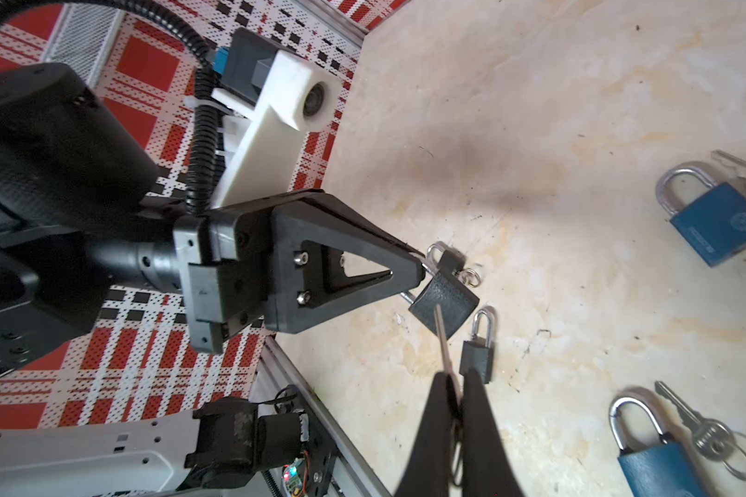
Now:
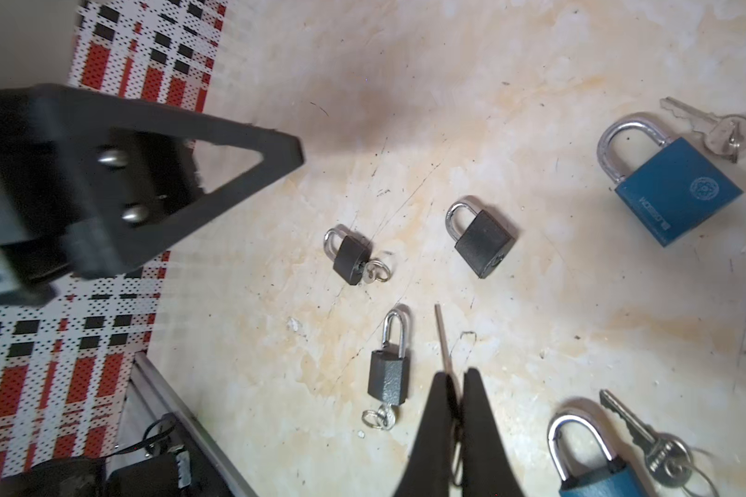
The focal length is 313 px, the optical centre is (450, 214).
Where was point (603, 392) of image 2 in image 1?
[658, 383]
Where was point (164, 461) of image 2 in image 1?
[292, 418]
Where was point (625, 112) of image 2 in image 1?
[680, 160]
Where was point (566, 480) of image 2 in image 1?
[623, 449]
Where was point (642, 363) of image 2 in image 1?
[692, 361]
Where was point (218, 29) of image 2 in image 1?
[346, 88]
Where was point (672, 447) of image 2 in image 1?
[717, 429]
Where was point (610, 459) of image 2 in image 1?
[661, 434]
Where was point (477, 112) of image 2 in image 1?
[557, 158]
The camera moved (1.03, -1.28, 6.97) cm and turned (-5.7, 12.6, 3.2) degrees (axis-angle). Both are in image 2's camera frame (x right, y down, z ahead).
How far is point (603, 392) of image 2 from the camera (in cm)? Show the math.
Match in image 1: (658, 383)
Lens distortion: small, but non-square pixels can throw off triangulation
Depth by eye ≈ 15.8 cm
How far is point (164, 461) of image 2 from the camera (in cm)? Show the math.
Match in image 1: (292, 418)
Lens distortion: small, but non-square pixels can throw off triangulation
Depth by eye ≈ 35.1 cm
